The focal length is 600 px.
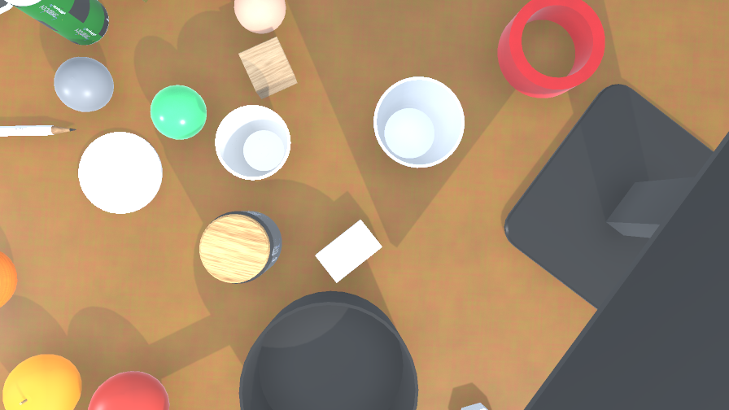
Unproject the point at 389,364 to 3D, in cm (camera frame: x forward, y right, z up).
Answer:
(66.0, 2.7, -17.6)

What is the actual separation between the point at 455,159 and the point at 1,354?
540 millimetres

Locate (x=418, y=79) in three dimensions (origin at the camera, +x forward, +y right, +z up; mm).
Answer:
(579, 52, 122)

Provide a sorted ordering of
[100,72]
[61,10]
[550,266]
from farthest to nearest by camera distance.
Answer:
1. [550,266]
2. [100,72]
3. [61,10]

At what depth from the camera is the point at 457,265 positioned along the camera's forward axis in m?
0.668

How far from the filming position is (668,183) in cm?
59.1

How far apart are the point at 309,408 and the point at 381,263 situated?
17.8 cm

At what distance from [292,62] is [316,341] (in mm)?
309

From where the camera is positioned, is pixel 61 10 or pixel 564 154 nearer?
pixel 61 10

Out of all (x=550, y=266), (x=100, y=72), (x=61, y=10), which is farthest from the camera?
(x=550, y=266)

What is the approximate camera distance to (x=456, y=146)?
580mm

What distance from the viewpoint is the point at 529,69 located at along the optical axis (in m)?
0.623

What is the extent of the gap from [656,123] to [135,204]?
58.3cm

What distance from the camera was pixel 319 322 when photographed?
0.658m

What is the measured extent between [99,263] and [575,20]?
580 mm

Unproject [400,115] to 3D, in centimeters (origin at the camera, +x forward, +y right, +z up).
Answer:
(66.2, 4.0, 9.9)

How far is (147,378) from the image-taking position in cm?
61.5

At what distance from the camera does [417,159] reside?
2.110ft

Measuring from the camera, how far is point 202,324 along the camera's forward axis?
65.7 cm

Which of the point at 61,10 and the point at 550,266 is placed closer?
the point at 61,10

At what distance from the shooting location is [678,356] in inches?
15.24

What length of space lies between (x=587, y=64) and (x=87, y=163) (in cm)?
54.5

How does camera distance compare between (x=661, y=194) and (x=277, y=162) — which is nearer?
(x=661, y=194)
